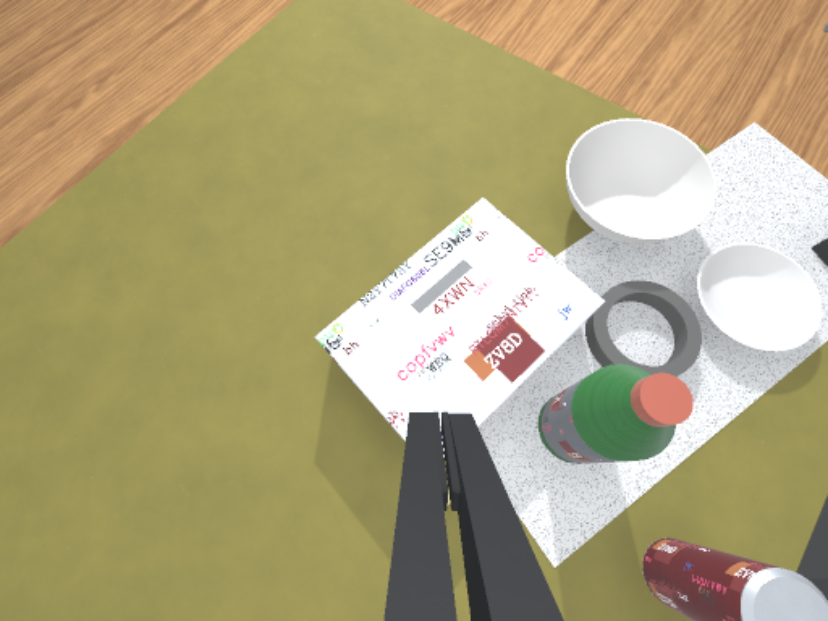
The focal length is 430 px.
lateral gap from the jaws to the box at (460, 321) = 35 millimeters right
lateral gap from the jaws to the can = 189 millimeters right
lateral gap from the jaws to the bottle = 123 millimeters right
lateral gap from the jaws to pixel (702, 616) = 189 millimeters right
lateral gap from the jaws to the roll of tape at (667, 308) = 252 millimeters right
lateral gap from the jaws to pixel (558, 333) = 120 millimeters right
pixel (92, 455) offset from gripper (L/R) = 321 millimeters left
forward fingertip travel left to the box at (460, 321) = 252 millimeters
